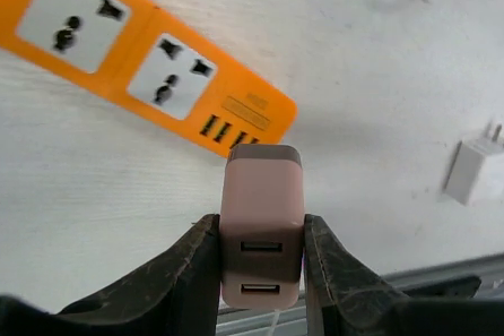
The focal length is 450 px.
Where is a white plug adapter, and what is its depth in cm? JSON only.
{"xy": [485, 160], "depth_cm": 39.6}
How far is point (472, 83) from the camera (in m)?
0.38
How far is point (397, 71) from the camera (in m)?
0.33
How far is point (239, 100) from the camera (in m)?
0.24
